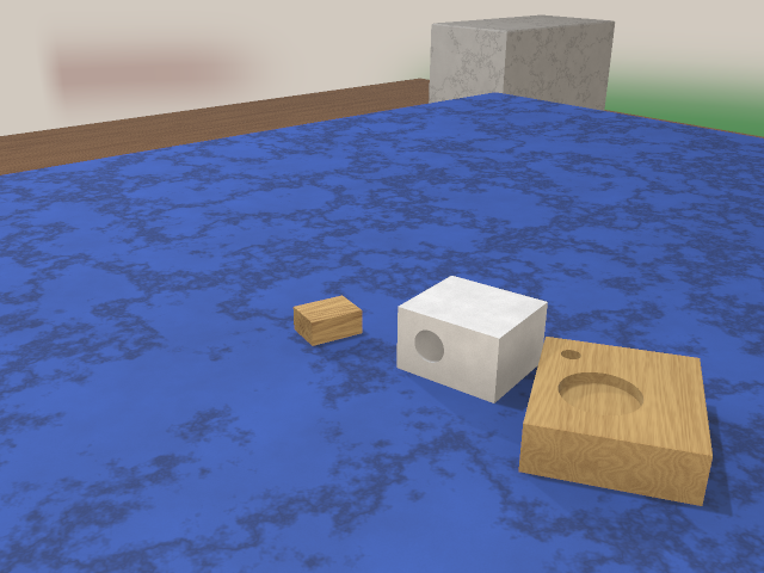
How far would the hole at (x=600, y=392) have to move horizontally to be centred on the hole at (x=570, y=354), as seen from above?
0.044 meters

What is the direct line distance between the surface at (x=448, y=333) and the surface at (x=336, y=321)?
0.098 meters

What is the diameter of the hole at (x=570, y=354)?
0.012 meters

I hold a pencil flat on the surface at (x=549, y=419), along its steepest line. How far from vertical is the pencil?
90°

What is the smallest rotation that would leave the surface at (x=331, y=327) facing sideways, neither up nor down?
0°

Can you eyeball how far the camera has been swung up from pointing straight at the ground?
67°

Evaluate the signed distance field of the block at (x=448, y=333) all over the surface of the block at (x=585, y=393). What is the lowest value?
0.009 meters

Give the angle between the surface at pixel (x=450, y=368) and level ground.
90°

